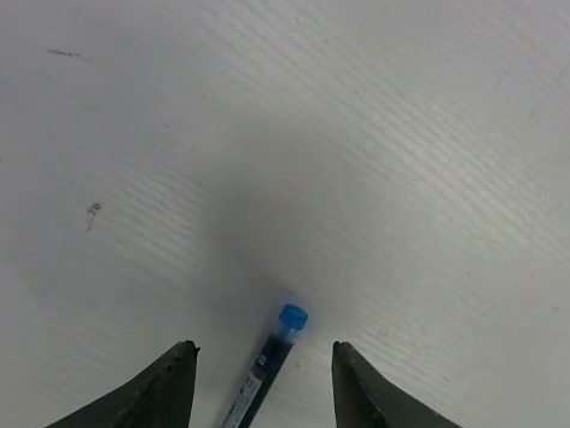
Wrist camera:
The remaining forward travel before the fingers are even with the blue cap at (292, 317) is 0.017 metres.
